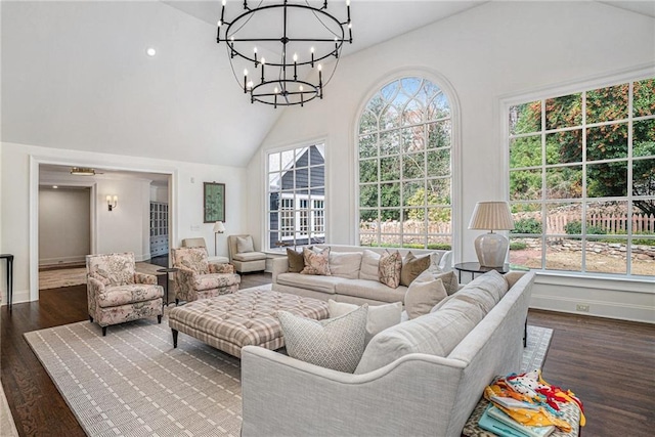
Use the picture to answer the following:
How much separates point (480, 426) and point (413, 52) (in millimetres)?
5445

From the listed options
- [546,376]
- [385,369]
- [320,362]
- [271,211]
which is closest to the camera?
[385,369]

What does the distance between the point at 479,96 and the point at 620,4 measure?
1.64m

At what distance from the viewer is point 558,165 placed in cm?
438

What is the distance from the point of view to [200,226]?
294 inches

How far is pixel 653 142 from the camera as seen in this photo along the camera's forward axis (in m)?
3.84

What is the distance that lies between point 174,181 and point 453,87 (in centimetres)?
555

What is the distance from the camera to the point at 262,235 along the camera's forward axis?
7953 mm

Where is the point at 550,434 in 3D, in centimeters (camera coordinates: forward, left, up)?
(120, -78, -76)

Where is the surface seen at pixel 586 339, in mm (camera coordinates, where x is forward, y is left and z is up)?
(3393, -2587, -1204)

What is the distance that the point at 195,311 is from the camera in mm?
3135

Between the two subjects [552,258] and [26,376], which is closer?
[26,376]

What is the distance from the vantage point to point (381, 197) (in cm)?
591

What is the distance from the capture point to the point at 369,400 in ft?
3.85

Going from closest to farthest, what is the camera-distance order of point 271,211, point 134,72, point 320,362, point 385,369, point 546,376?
point 385,369 → point 320,362 → point 546,376 → point 134,72 → point 271,211

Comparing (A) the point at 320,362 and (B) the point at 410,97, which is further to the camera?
(B) the point at 410,97

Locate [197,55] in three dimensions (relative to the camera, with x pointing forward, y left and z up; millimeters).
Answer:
(5426, 2081, 2595)

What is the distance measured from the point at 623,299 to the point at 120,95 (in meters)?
7.36

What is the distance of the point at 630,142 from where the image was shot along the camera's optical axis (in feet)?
12.9

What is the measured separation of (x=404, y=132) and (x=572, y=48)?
236cm

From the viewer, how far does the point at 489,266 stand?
386 centimetres

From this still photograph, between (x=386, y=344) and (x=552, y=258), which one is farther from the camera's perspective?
(x=552, y=258)

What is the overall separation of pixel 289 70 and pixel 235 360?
5551 millimetres
